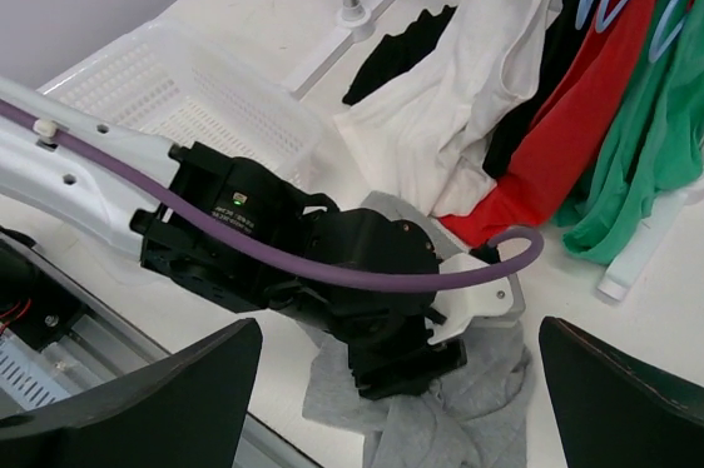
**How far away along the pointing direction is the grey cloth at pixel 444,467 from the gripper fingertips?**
Roughly 2.0 inches

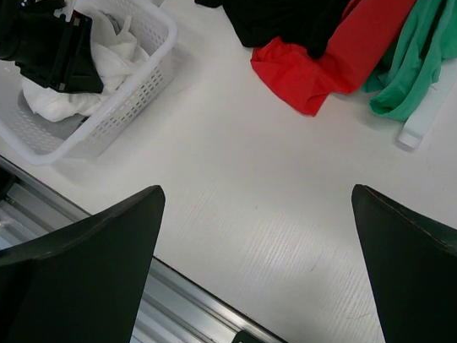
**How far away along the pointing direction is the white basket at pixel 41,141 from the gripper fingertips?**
Roughly 8.7 inches

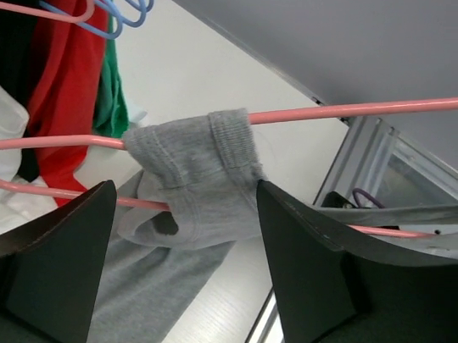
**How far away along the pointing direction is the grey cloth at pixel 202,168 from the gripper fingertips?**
Roughly 0.3 inches

